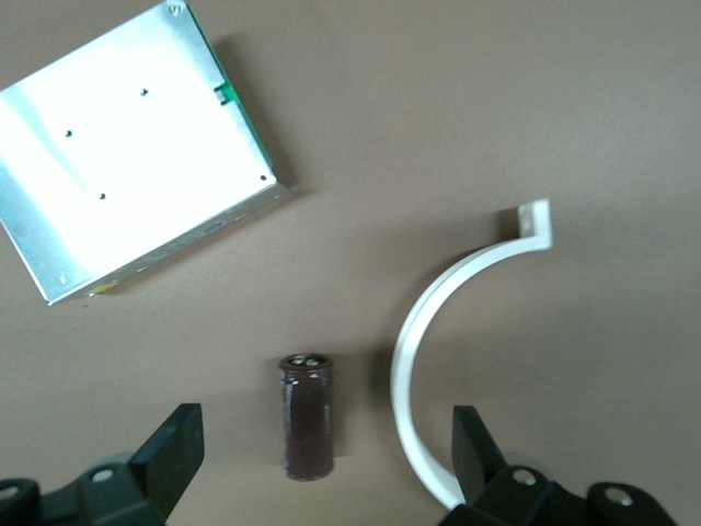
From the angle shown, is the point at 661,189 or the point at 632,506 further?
the point at 661,189

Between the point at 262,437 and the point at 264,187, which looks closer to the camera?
the point at 264,187

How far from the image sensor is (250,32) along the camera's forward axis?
0.234 m

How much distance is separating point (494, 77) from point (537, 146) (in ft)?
0.148

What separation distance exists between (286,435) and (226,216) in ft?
0.393

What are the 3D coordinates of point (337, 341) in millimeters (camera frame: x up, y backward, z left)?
(-43, -246, 9)

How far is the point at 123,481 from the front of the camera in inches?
4.03

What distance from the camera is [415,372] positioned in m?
0.246

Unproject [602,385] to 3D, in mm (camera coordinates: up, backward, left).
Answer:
(-68, -245, -145)

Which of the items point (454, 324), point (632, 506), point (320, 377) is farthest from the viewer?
point (454, 324)

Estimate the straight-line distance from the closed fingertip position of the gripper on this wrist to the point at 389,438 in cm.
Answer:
9.9

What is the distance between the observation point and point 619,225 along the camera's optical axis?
0.782 ft

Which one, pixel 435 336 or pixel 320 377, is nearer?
pixel 320 377

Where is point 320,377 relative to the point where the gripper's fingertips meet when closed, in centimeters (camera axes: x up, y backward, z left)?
(0.4, -5.9, 0.7)

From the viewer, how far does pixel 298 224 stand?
241mm

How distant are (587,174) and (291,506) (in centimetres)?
25.9

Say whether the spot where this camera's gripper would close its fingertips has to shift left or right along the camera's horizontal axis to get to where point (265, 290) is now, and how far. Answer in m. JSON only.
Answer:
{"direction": "left", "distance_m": 0.040}

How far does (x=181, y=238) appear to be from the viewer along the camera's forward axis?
0.688 ft

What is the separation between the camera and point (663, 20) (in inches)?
9.06

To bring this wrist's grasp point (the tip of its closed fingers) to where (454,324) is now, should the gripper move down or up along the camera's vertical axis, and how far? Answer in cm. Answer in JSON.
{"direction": "up", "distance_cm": 2.9}

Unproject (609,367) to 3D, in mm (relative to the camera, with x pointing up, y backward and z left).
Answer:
(-58, -244, -148)

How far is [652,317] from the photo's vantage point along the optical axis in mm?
242

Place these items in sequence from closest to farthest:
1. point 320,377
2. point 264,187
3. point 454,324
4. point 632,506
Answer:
point 632,506 < point 264,187 < point 320,377 < point 454,324

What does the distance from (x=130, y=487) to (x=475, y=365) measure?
19.1cm

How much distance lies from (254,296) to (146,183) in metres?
0.083

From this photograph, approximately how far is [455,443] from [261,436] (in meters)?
0.144

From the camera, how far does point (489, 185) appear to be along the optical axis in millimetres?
238
